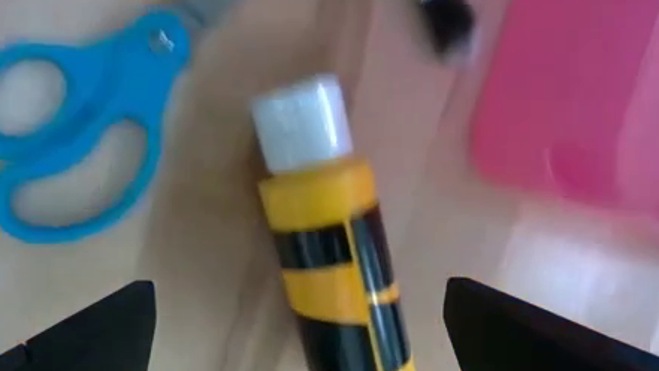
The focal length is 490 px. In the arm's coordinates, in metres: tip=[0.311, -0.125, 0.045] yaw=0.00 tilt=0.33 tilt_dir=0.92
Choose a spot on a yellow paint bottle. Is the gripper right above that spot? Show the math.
Yellow paint bottle: pixel (335, 293)
Where the gripper would land: (257, 256)
Error right in the image ≈ 0.018 m
Error up in the image ≈ -0.006 m
Image right, in the arm's axes = (cos(yaw), sin(yaw)) = (cos(0.00), sin(0.00)) = (1.000, 0.000)
Image up, in the arm's axes = (-sin(yaw), cos(yaw)) = (0.000, 1.000)
Move = error right × image right + error up × image up = 0.018 × (1.000, 0.000) + (-0.006) × (0.000, 1.000) = (0.018, -0.006) m
Target = tip + move = (0.311, -0.125) + (0.018, -0.006) = (0.329, -0.131) m
Distance to move = √(0.018² + (-0.006)²) = 0.019 m
Lined up (within 0.02 m)? 0.019 < 0.02, so yes
